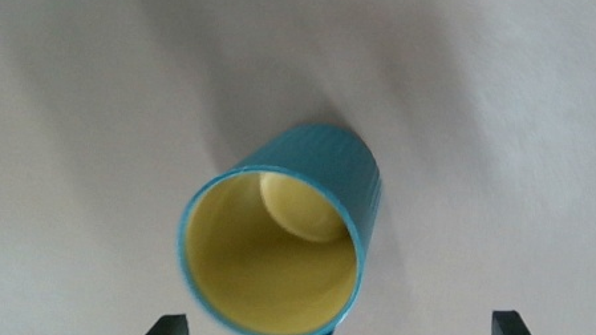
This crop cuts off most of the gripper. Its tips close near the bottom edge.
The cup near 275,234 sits 0.138 m from the gripper's fingertips.
